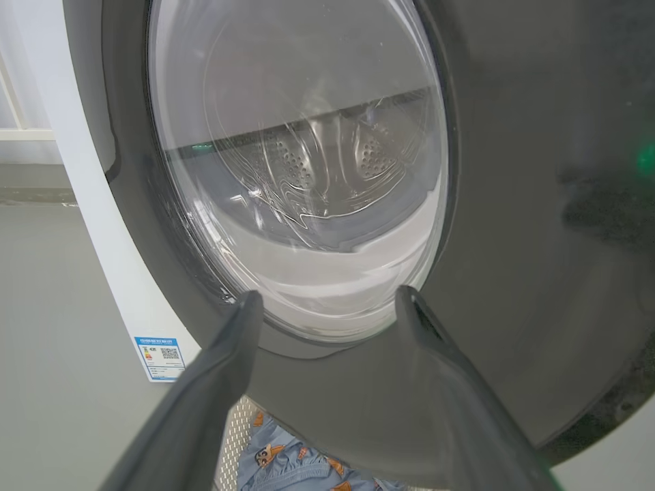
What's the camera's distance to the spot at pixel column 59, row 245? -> 0.982 metres
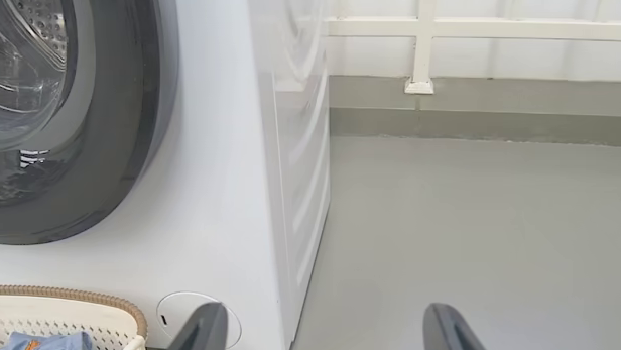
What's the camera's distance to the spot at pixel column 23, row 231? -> 0.502 metres
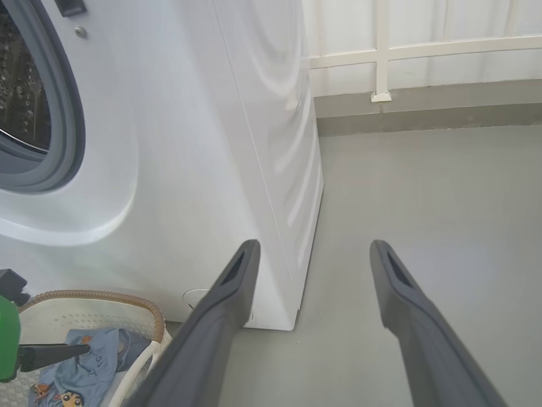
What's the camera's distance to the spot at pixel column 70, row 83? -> 0.252 metres
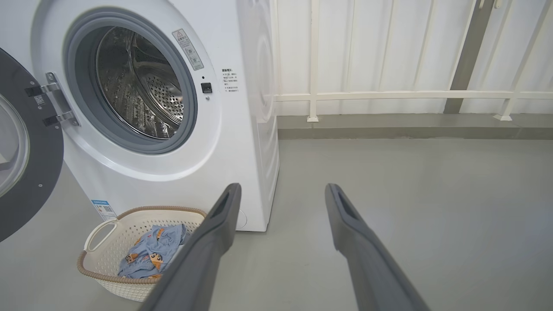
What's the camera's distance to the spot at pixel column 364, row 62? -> 1.169 metres
